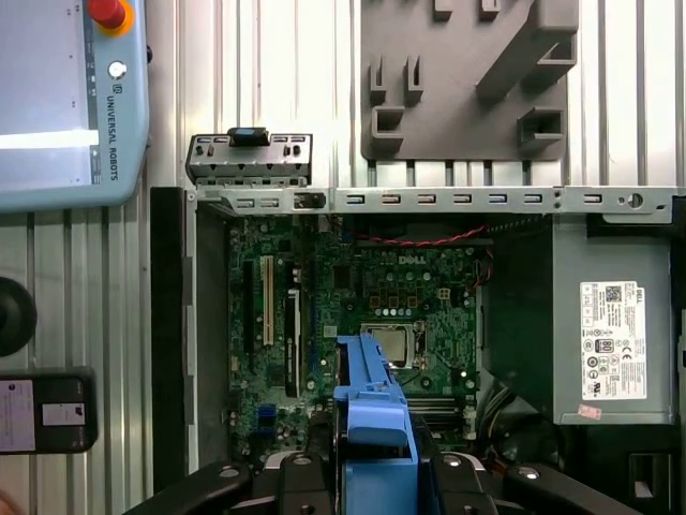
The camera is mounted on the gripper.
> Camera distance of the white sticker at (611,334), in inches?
10.8 in
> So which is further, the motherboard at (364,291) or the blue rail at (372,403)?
the motherboard
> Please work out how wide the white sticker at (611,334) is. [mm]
42 mm
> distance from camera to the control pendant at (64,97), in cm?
39.9 cm
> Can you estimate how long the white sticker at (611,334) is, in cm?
7.7 cm
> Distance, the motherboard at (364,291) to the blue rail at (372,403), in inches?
11.3 in
